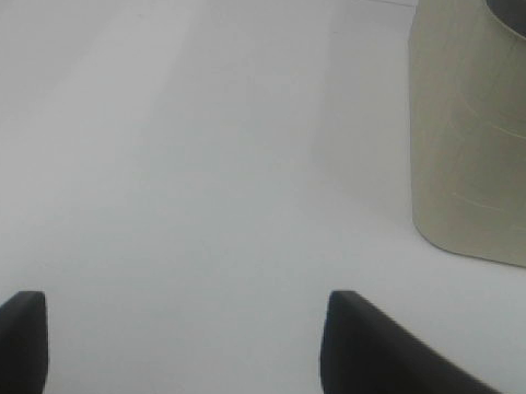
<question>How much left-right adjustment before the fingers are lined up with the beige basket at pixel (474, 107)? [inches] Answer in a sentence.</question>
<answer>The lateral shift required before the jaws line up with the beige basket at pixel (474, 107) is 7.2 inches to the right.</answer>
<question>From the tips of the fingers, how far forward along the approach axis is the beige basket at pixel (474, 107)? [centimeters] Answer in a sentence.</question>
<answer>Counting only the direction the gripper points, the beige basket at pixel (474, 107) is ahead of the jaw tips by 23.0 centimeters.</answer>
